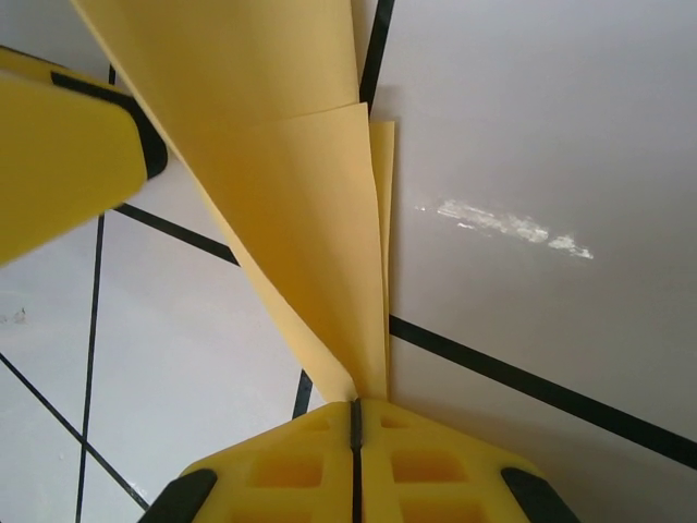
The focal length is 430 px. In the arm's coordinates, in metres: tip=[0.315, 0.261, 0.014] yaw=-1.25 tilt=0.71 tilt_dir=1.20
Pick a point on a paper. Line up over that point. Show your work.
Paper: pixel (247, 84)
Where the gripper would land: (367, 418)
Error right in the picture ~ -0.016 m
Error up in the picture ~ 0.073 m
Picture right, in the arm's axes = (cos(yaw), sin(yaw)) = (cos(-1.25), sin(-1.25)) = (0.315, -0.949)
Picture up, in the arm's axes = (-sin(yaw), cos(yaw)) = (0.949, 0.315)
Move = error right * picture right + error up * picture up = -0.016 * (0.315, -0.949) + 0.073 * (0.949, 0.315) = (0.064, 0.038) m
New position = tip + move = (0.315, 0.261) + (0.064, 0.038) = (0.379, 0.299) m
Distance to move = sqrt(0.064**2 + 0.038**2) = 0.074 m
Lined up already (within 0.02 m)? 0.074 >= 0.02, so no
